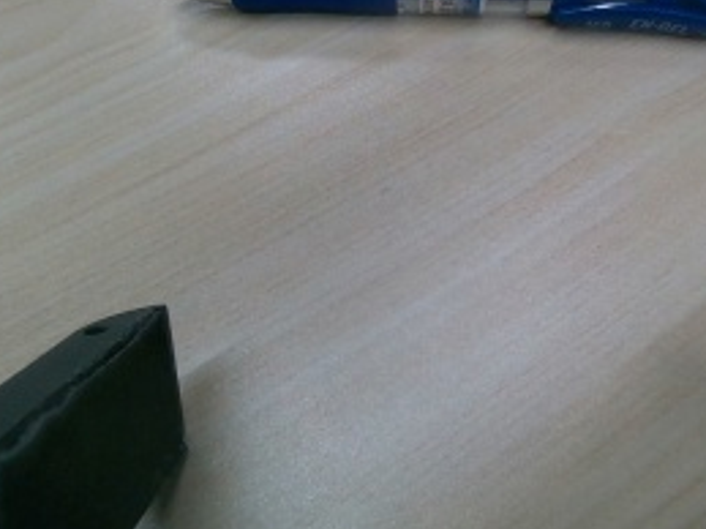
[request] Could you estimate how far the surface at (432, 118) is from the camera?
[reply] 5.1in
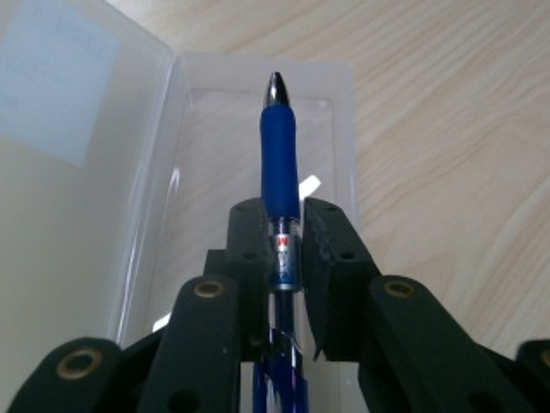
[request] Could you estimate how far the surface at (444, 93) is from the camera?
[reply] 7.1in
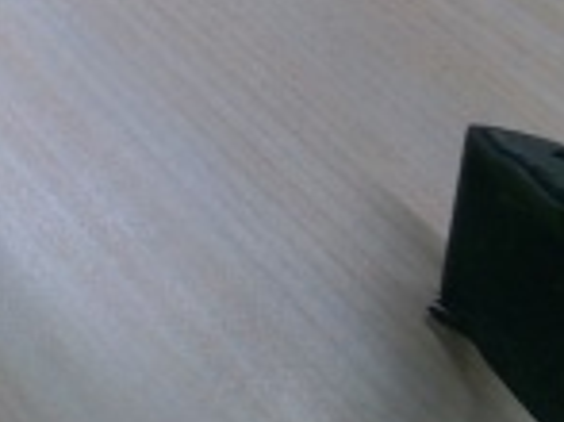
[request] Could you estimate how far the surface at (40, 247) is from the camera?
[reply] 4.1in
